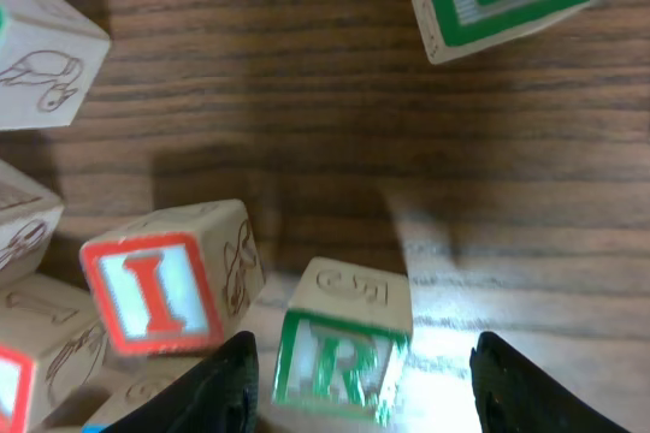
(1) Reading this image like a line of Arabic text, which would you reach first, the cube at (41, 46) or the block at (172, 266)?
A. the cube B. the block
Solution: B
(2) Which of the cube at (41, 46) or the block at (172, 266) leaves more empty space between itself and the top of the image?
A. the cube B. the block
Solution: B
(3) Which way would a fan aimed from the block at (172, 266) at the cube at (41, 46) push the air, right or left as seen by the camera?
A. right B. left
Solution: B
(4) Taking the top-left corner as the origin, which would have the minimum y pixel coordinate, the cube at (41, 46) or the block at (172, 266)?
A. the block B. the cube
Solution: B
